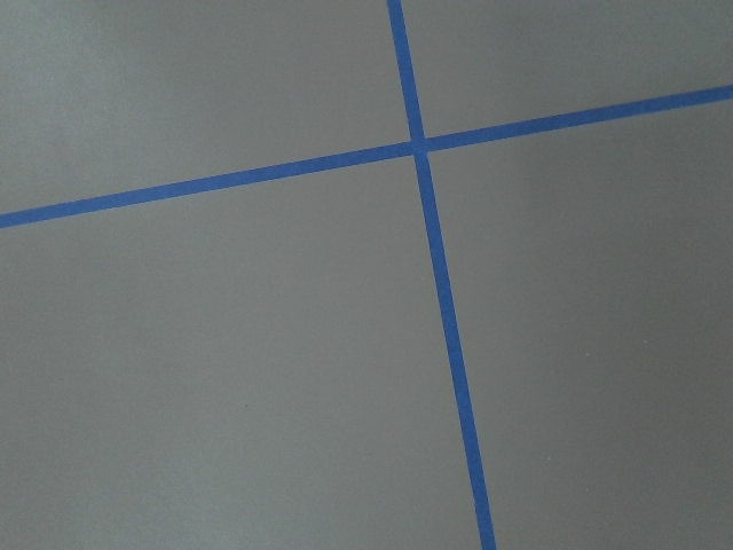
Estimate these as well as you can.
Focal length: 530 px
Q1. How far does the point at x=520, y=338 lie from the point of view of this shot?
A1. It's roughly 376 millimeters from the lens.

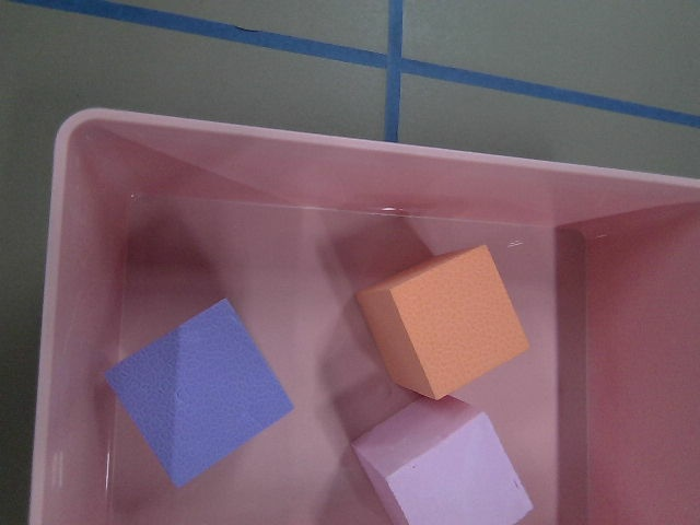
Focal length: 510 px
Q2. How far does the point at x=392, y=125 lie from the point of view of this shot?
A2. It's roughly 333 millimeters from the lens.

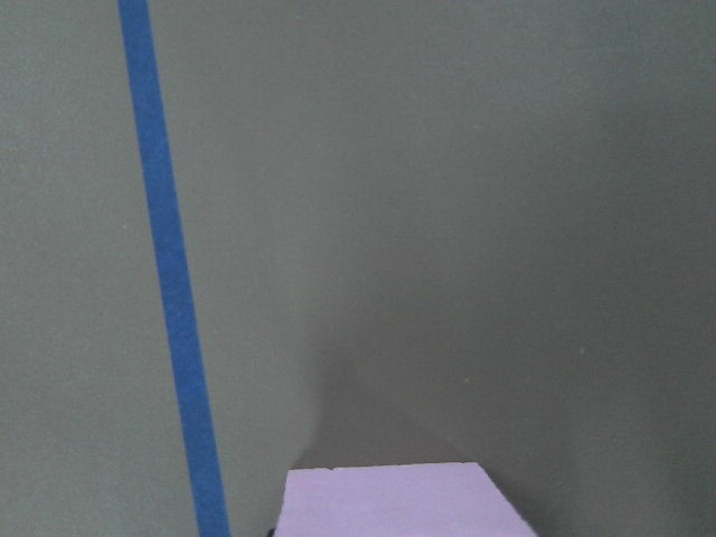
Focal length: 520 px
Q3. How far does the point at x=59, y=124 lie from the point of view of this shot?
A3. It's roughly 180 millimeters from the lens.

